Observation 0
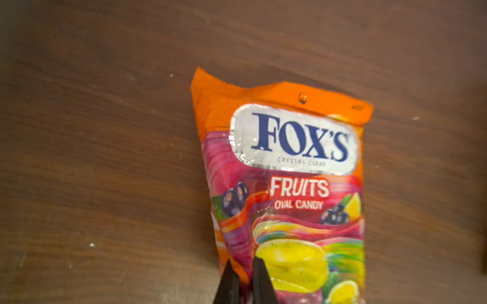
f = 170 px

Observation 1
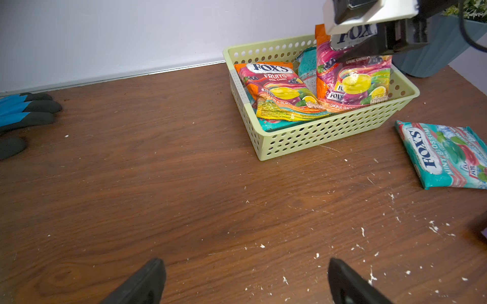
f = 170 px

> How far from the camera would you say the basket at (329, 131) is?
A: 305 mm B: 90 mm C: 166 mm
A
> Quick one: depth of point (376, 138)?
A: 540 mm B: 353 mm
B
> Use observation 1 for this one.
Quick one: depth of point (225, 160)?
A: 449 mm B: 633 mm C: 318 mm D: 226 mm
C
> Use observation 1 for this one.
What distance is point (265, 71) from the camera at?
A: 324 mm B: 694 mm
A
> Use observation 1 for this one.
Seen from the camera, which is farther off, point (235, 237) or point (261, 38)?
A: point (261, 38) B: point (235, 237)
A
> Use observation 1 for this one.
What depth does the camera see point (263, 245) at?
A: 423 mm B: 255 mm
B
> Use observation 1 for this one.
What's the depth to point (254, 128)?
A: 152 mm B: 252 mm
B
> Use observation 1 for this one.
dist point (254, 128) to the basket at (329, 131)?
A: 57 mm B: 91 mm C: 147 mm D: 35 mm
C
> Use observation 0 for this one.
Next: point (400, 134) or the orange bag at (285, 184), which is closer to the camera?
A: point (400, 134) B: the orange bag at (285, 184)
B
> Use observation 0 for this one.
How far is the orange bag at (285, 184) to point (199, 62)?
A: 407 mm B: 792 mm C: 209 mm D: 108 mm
D
